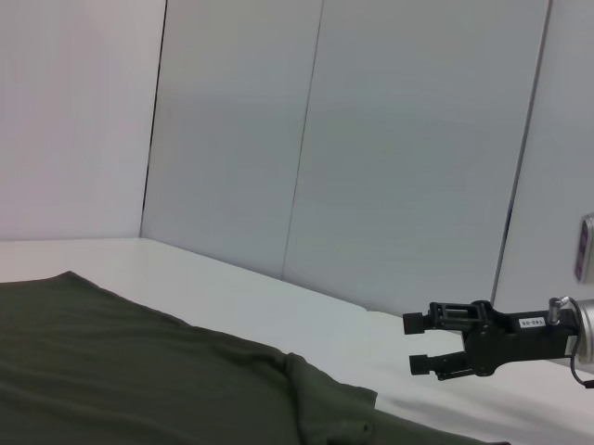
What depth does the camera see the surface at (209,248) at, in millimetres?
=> 1142 millimetres
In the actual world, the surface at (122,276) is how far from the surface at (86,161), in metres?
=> 0.324 metres
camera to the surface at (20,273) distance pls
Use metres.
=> 0.832 metres
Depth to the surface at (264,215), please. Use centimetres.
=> 106.2 centimetres
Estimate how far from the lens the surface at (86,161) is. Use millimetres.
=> 1108 millimetres
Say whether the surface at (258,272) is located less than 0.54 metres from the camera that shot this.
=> No
